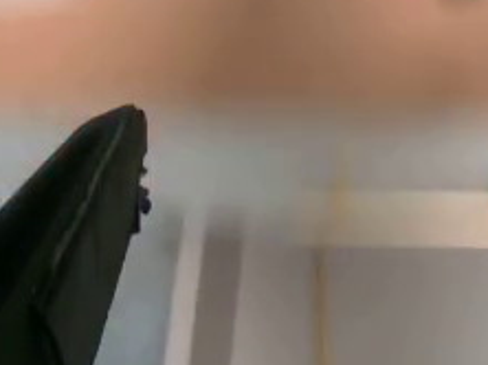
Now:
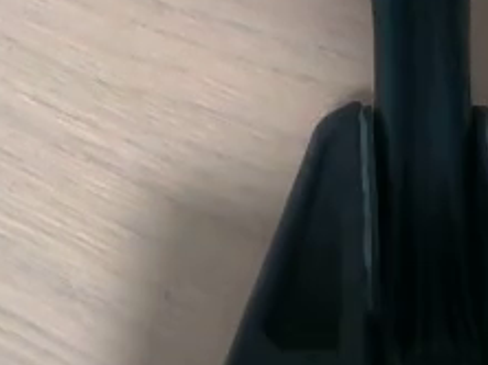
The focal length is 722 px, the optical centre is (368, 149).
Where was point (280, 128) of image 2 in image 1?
out of view
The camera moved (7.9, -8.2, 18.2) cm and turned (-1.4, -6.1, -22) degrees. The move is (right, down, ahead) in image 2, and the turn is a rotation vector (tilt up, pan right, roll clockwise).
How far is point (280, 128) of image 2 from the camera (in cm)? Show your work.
In image 1: out of view, so can't triangulate
Depth ≈ 14.0 cm
